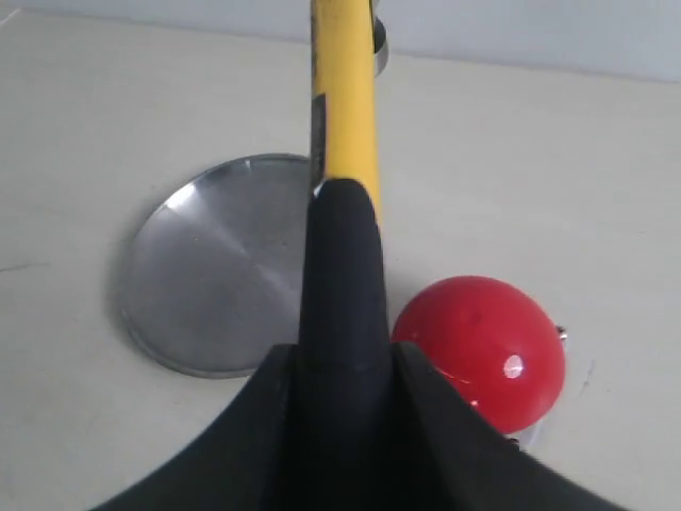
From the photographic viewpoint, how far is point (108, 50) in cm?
66.9

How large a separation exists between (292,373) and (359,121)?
5.8 cm

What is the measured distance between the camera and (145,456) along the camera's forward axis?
13.27 inches

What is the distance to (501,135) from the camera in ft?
1.507

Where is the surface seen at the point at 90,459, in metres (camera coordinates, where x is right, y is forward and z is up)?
(-0.160, 0.343, -0.146)

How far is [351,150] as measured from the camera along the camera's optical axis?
118mm

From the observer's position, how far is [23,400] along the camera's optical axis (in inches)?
14.88

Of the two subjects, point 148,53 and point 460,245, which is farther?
point 148,53

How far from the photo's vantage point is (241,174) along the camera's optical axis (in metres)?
0.476

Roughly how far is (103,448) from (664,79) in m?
0.523

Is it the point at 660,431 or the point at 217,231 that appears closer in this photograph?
the point at 660,431

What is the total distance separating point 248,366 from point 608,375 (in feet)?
0.735

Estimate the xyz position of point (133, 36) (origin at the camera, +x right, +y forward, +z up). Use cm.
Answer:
(-26.4, 68.0, 25.2)

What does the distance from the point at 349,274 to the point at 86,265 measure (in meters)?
0.406

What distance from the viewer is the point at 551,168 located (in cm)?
42.3

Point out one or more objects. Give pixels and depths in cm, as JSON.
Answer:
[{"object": "hammer", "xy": [343, 160], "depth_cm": 11.6}]

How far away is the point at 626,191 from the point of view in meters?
0.395

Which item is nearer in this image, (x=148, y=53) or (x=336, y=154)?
(x=336, y=154)
